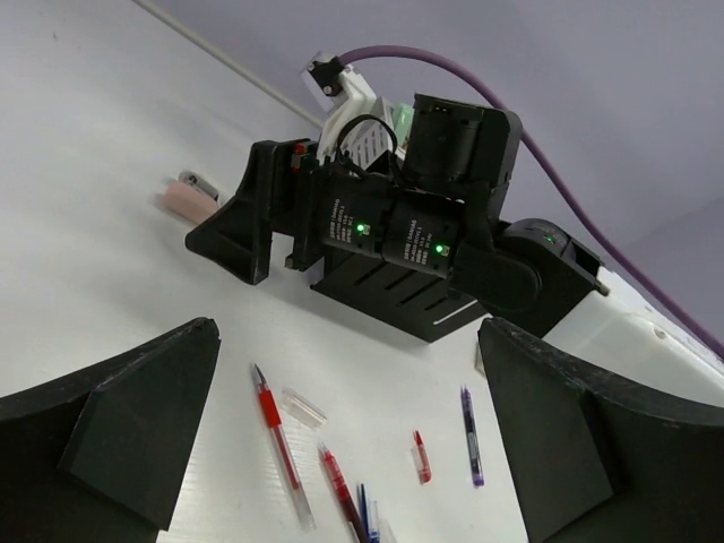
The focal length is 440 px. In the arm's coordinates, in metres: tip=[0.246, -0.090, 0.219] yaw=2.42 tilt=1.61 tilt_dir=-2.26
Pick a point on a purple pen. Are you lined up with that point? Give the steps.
Purple pen: pixel (473, 451)
Going straight down, the gripper lands at: (132, 480)
Offset right in the picture: about 0.352 m
Offset up in the picture: about 0.102 m
Picture right, in the arm's axes = (cos(yaw), sin(yaw)) = (cos(2.42), sin(2.42)) = (-0.751, 0.661)
Picture up, in the arm's axes = (-sin(yaw), cos(yaw)) = (-0.661, -0.751)
Move = offset right * picture right + offset up * picture up = 0.352 * (-0.751, 0.661) + 0.102 * (-0.661, -0.751) = (-0.332, 0.156) m
New position = tip + move = (0.246, -0.090) + (-0.332, 0.156) = (-0.086, 0.066) m
Length of the move = sqrt((-0.332)^2 + 0.156^2) = 0.367 m
Lined up (within 0.02 m)? 0.367 >= 0.02, so no
